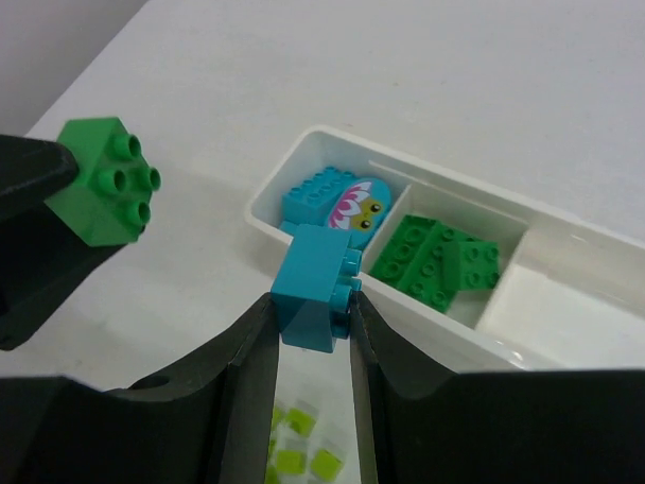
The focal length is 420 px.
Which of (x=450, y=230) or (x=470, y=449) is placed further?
(x=450, y=230)

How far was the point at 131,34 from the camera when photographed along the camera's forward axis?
1.895 ft

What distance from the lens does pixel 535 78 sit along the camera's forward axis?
0.374 metres

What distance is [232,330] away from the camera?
0.349 feet

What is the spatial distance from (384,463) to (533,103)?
380 mm

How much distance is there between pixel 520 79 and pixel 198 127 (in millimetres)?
322

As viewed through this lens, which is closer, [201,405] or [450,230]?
[201,405]

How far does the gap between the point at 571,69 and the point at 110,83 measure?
0.519m

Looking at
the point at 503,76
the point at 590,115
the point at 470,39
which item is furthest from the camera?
the point at 470,39

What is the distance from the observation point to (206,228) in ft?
1.257

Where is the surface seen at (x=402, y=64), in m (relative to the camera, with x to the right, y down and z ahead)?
(0.081, -0.179, 0.422)

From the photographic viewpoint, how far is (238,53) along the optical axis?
0.496 m

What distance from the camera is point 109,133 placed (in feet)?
0.455

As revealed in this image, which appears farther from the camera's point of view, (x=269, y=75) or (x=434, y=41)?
(x=269, y=75)

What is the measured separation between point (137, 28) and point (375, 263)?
509 millimetres

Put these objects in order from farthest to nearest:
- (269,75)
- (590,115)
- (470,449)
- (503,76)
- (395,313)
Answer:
(269,75) > (503,76) > (590,115) > (395,313) > (470,449)

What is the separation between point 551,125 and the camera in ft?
1.136

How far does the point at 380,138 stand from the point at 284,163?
11.2cm

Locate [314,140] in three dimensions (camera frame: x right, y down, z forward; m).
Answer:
(-0.006, -0.079, 0.327)

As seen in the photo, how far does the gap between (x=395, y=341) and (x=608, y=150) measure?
1.058ft

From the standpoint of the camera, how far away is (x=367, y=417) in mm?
72

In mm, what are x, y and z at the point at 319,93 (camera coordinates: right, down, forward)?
(-3, -151, 431)

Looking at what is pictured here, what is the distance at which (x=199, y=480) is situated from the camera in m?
0.062
